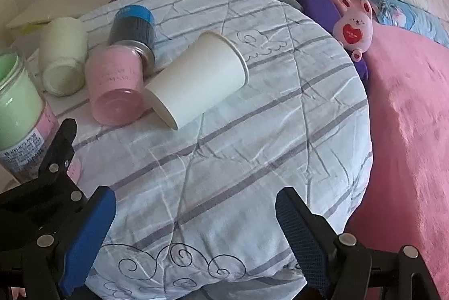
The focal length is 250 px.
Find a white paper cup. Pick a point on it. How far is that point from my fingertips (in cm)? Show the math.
Where the fingertips would meet: pixel (197, 193), depth ≈ 12.9 cm
White paper cup: pixel (211, 70), depth ≈ 22.6 cm
Forward = object depth − fingertip depth = 22.6 − 12.9 = 9.7 cm
Right of the fingertips ≈ 1.4 cm
Down from the fingertips ≈ -8.7 cm
Total distance = √(forward² + right² + down²) = √(9.7² + 1.4² + (-8.7)²) = 13.1 cm
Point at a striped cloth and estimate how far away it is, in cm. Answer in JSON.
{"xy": [195, 232], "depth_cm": 18.0}
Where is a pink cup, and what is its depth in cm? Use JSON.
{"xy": [115, 68], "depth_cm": 23.8}
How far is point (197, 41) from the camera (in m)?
0.242
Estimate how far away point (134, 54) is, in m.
0.263
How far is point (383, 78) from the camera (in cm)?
51.3
